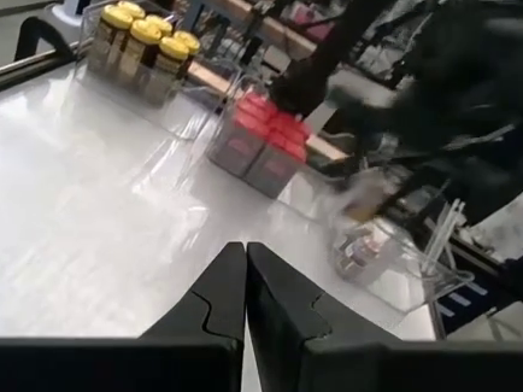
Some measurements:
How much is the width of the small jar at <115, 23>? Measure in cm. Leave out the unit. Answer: 4.9
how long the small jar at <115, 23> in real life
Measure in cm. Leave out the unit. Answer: 10.7
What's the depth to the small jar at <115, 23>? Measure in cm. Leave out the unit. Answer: 60.7
